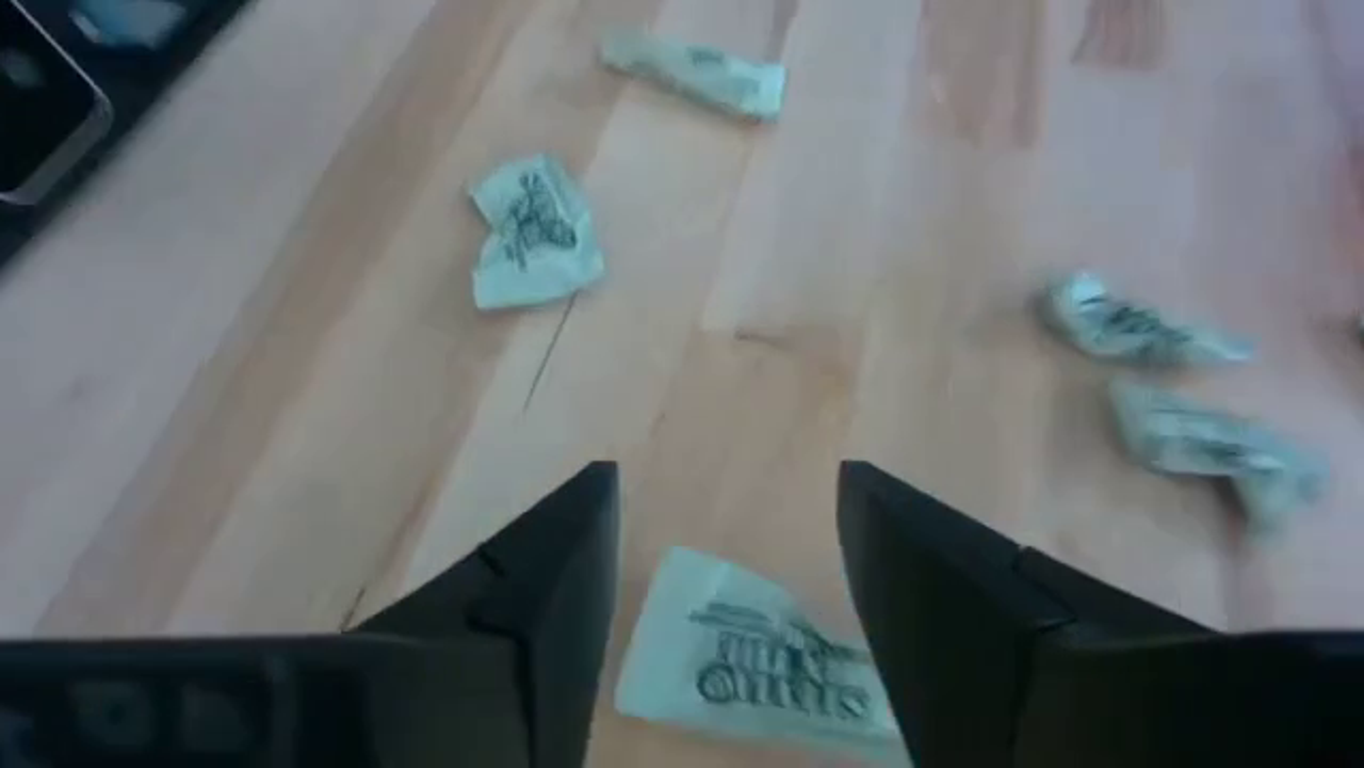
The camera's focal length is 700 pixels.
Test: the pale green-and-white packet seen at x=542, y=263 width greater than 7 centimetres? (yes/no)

no

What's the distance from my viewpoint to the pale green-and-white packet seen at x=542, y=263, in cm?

17.9 centimetres

